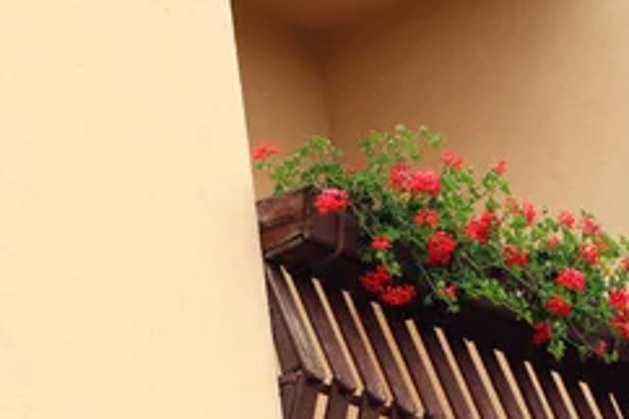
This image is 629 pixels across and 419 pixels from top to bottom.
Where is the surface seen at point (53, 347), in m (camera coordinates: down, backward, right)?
(0.38, -14.54, -0.72)

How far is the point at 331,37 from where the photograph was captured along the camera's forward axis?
22387 mm

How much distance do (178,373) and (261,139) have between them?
6474 mm

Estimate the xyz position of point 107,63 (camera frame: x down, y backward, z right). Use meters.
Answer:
(-0.43, -15.68, -0.61)

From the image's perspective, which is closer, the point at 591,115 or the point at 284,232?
the point at 284,232

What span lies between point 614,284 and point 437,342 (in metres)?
0.99

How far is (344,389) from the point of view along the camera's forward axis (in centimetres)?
1613

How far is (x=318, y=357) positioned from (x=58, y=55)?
1.33 m

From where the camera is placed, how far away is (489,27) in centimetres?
2143

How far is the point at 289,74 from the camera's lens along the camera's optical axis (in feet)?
72.2

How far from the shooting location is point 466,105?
70.1 ft

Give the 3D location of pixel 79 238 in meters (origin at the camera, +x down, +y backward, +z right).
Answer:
(0.08, -15.01, -0.66)

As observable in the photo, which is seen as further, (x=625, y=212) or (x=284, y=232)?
(x=625, y=212)

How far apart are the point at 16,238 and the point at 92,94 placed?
955 millimetres

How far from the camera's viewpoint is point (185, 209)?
1572 cm

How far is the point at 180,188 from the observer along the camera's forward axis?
15755 millimetres

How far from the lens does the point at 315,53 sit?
22389 millimetres

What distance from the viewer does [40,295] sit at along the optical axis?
14.6 meters

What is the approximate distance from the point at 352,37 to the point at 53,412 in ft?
26.5

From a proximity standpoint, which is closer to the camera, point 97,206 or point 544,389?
point 97,206

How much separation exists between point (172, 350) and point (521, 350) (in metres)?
2.68

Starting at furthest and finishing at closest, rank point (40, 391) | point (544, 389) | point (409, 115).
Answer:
point (409, 115)
point (544, 389)
point (40, 391)

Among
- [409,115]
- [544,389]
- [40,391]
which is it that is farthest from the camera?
[409,115]
